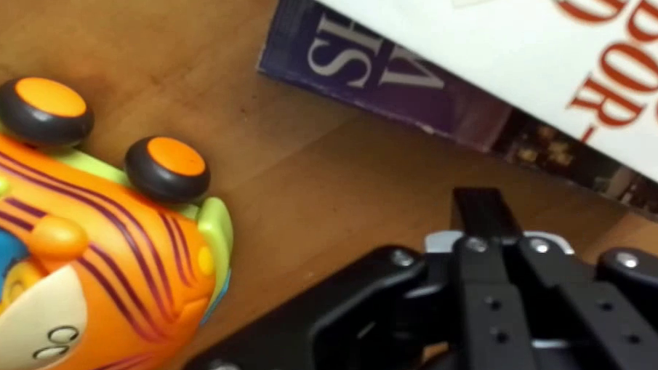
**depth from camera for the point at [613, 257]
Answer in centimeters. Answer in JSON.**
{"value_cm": 11.6}

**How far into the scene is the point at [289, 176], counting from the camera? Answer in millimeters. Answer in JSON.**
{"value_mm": 211}

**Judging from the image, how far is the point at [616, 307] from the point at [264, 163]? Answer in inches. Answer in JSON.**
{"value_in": 5.6}

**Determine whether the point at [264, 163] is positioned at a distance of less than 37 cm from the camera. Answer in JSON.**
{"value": true}

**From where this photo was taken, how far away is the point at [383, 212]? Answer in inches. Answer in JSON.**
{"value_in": 8.6}

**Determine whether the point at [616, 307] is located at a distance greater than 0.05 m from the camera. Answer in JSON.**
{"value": true}

